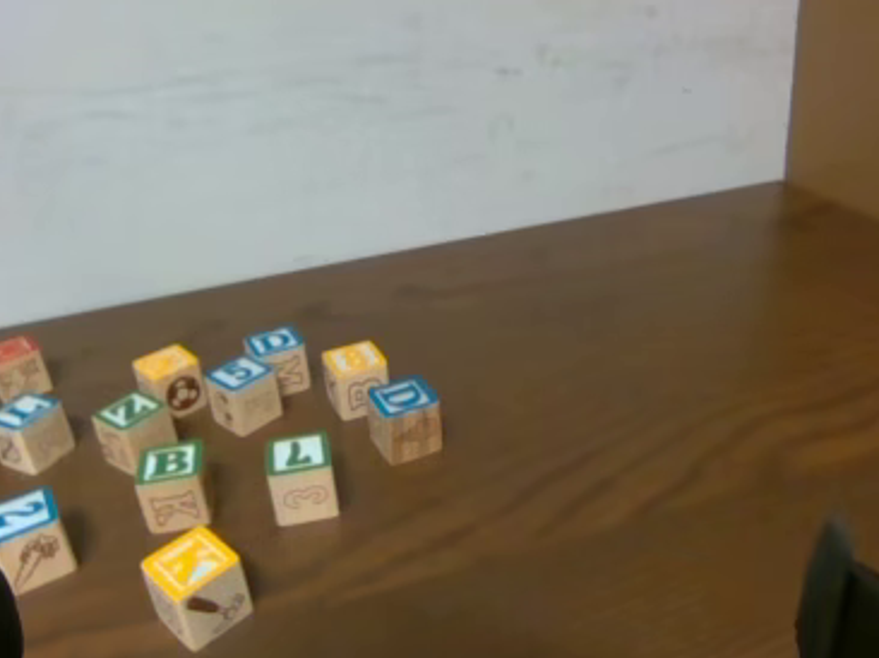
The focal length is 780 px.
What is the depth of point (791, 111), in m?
0.704
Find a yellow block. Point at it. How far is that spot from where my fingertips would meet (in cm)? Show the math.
Where the fingertips would meet: at (398, 643), depth ≈ 9.5 cm
Yellow block: at (198, 555), depth ≈ 31.0 cm
Forward = object depth - fingertip depth = 31.0 - 9.5 = 21.5 cm
Right of the fingertips ≈ -8.0 cm
Down from the fingertips ≈ 4.4 cm
Total distance = √(forward² + right² + down²) = √(21.5² + (-8.0)² + 4.4²) = 23.4 cm
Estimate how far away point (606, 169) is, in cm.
67.5
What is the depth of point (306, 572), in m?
0.340
